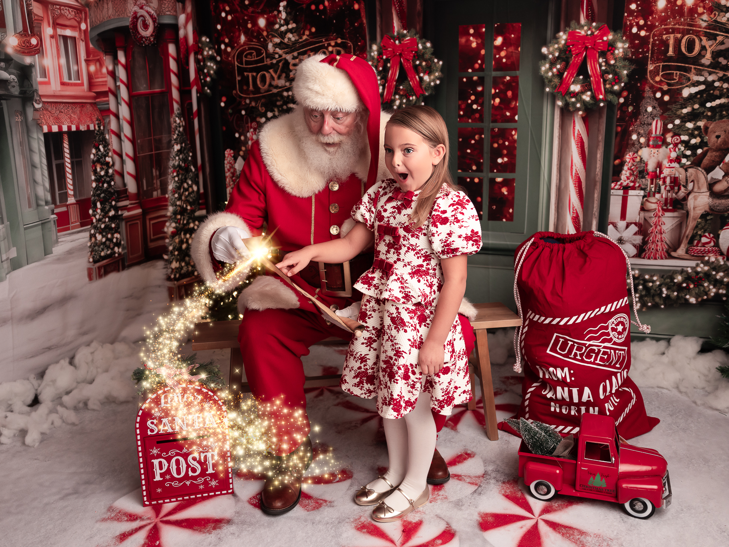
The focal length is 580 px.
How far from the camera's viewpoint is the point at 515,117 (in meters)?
3.21

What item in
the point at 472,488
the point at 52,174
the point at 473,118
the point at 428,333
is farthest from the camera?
the point at 473,118

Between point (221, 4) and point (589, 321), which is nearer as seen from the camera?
point (589, 321)

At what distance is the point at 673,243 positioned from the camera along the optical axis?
3.14 meters

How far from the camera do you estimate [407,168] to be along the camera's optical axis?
1.84m

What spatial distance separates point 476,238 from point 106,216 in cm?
214

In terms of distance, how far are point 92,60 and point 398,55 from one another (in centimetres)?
159

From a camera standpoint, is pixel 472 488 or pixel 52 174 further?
pixel 52 174

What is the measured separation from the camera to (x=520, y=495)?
2.14 metres

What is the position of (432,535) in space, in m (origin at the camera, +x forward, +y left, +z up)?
(1.95, -0.23, -0.88)

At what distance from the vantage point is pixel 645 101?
3.00 metres

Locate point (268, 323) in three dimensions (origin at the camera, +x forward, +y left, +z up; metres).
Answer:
(2.22, 0.37, -0.19)

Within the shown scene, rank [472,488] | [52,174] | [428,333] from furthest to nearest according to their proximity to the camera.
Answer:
[52,174], [472,488], [428,333]

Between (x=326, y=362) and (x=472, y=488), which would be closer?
(x=472, y=488)

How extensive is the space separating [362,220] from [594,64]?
1.67m

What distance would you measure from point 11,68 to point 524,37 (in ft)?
8.18

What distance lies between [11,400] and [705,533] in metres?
2.87

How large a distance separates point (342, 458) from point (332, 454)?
5cm

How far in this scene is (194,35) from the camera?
10.9 feet

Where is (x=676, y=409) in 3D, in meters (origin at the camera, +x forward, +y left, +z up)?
(2.72, -1.46, -0.64)

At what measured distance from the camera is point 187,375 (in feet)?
7.14

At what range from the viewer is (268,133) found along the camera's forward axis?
2.39 m

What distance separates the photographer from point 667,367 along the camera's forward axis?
9.90 feet
